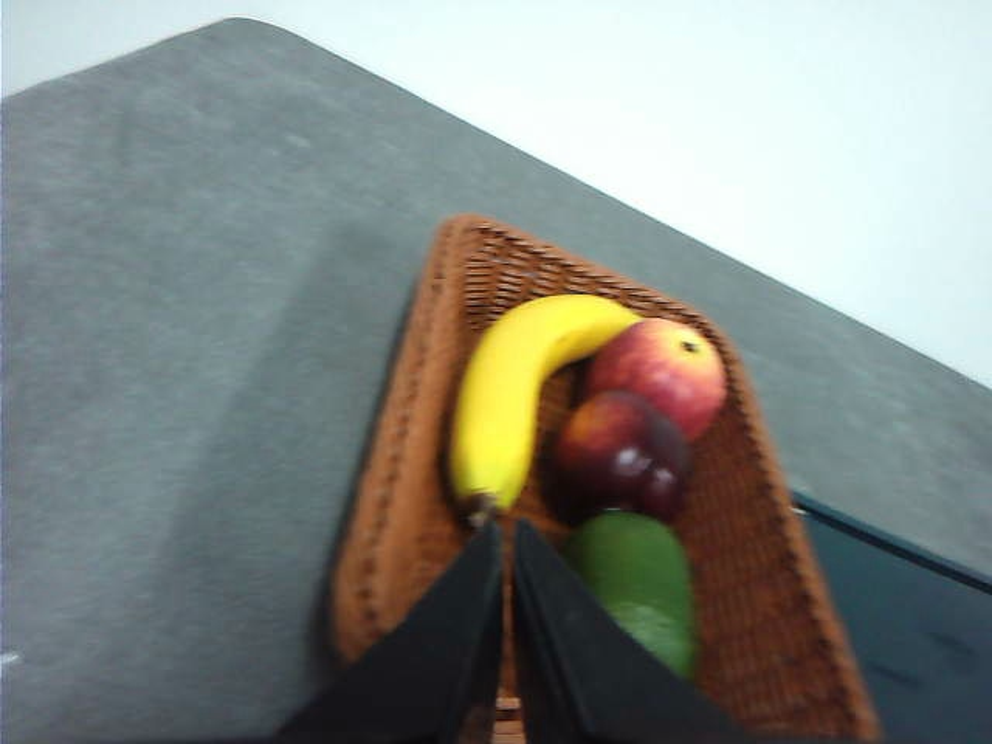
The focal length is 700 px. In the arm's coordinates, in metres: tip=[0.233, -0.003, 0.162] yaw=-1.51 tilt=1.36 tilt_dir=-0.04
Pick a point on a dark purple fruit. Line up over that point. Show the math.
Dark purple fruit: at (623, 453)
Where the gripper would land: below the image
Gap right in the image ≈ 0.087 m
Gap up in the image ≈ 0.145 m
Image right, in the arm's axes = (cos(yaw), sin(yaw)) = (cos(-1.51), sin(-1.51)) = (0.061, -0.998)
Image up, in the arm's axes = (-sin(yaw), cos(yaw)) = (0.998, 0.061)
Move = gap right · image right + gap up · image up = 0.087 · (0.061, -0.998) + 0.145 · (0.998, 0.061) = (0.150, -0.078) m
New position = tip + move = (0.233, -0.003) + (0.150, -0.078) = (0.383, -0.081) m
Distance to move = √(0.150² + (-0.078)²) = 0.169 m
Lined up before the move (within 0.02 m)? 0.169 ≥ 0.02, so no
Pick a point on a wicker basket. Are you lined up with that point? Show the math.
Wicker basket: at (389, 496)
Where the gripper would land: below the image
Gap right in the image ≈ -0.008 m
Gap up in the image ≈ 0.081 m
Image right, in the arm's axes = (cos(yaw), sin(yaw)) = (cos(-1.51), sin(-1.51)) = (0.061, -0.998)
Image up, in the arm's axes = (-sin(yaw), cos(yaw)) = (0.998, 0.061)
Move = gap right · image right + gap up · image up = -0.008 · (0.061, -0.998) + 0.081 · (0.998, 0.061) = (0.080, 0.013) m
New position = tip + move = (0.233, -0.003) + (0.080, 0.013) = (0.313, 0.010) m
Distance to move = √(0.080² + 0.013²) = 0.081 m
Lined up (within 0.02 m)? 0.081 ≥ 0.02, so no
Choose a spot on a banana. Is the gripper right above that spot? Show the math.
Banana: at (520, 380)
Where the gripper would land: below the image
Gap right in the image ≈ 0.040 m
Gap up in the image ≈ 0.178 m
Image right, in the arm's axes = (cos(yaw), sin(yaw)) = (cos(-1.51), sin(-1.51)) = (0.061, -0.998)
Image up, in the arm's axes = (-sin(yaw), cos(yaw)) = (0.998, 0.061)
Move = gap right · image right + gap up · image up = 0.040 · (0.061, -0.998) + 0.178 · (0.998, 0.061) = (0.180, -0.029) m
New position = tip + move = (0.233, -0.003) + (0.180, -0.029) = (0.413, -0.032) m
Distance to move = √(0.180² + (-0.029)²) = 0.182 m
Lined up (within 0.02 m)? 0.182 ≥ 0.02, so no
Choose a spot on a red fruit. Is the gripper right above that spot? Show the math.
Red fruit: at (659, 374)
Where the gripper would land: below the image
Gap right in the image ≈ 0.108 m
Gap up in the image ≈ 0.201 m
Image right, in the arm's axes = (cos(yaw), sin(yaw)) = (cos(-1.51), sin(-1.51)) = (0.061, -0.998)
Image up, in the arm's axes = (-sin(yaw), cos(yaw)) = (0.998, 0.061)
Move = gap right · image right + gap up · image up = 0.108 · (0.061, -0.998) + 0.201 · (0.998, 0.061) = (0.207, -0.096) m
New position = tip + move = (0.233, -0.003) + (0.207, -0.096) = (0.440, -0.099) m
Distance to move = √(0.207² + (-0.096)²) = 0.228 m
Lined up (within 0.02 m)? 0.228 ≥ 0.02, so no
